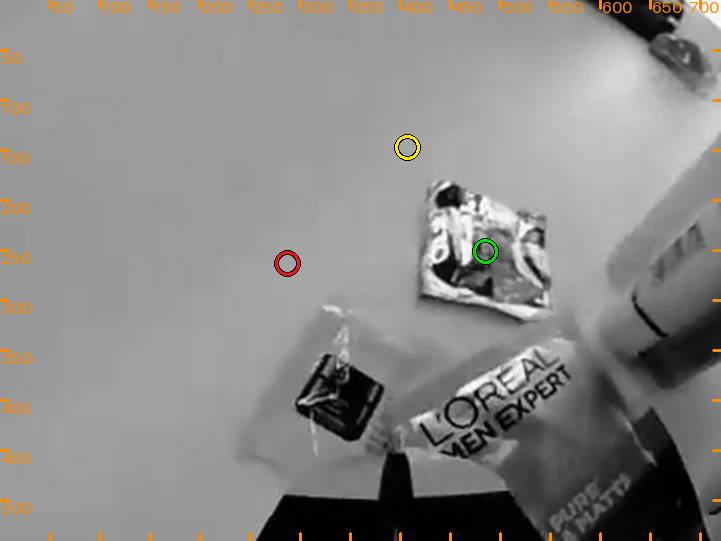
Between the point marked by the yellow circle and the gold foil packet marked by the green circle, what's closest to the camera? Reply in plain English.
The gold foil packet marked by the green circle sits closer.
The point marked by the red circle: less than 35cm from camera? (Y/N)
Y.
